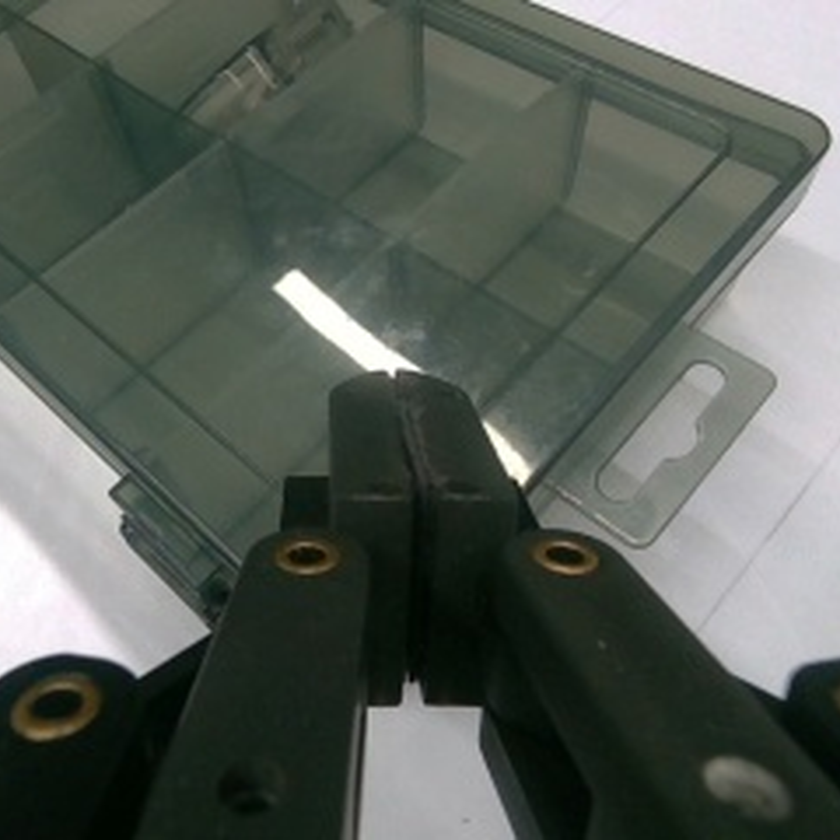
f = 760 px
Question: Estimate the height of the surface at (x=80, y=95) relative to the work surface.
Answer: ~3.9 centimetres

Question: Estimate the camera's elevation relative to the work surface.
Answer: ~14.9 centimetres

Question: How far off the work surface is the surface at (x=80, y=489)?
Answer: ~0.0 centimetres

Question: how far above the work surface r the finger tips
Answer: ~4.9 centimetres

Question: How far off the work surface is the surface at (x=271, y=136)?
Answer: ~3.6 centimetres

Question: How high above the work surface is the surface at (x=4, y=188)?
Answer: ~3.0 centimetres

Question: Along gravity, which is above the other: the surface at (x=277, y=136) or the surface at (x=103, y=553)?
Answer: the surface at (x=277, y=136)

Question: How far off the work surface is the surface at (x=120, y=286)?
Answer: ~2.8 centimetres

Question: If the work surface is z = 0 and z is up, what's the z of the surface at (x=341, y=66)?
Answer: ~3.9 centimetres

